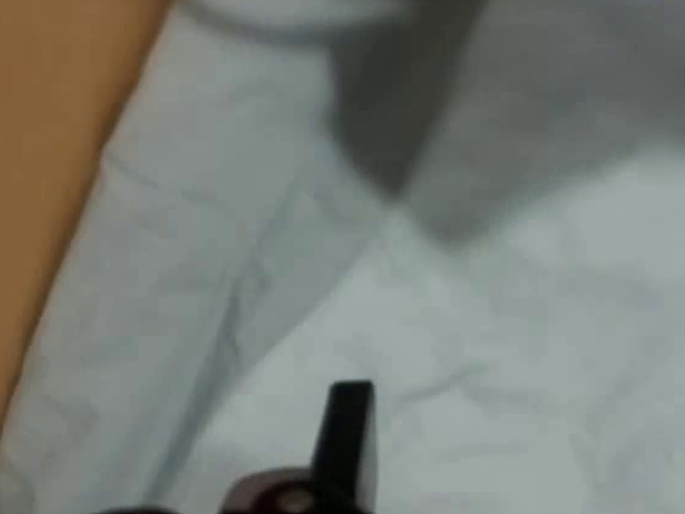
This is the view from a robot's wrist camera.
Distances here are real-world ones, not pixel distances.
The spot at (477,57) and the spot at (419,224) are 76 millimeters apart.
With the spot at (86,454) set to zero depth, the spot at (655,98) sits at -161 millimeters.
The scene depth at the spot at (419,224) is 383 millimeters.
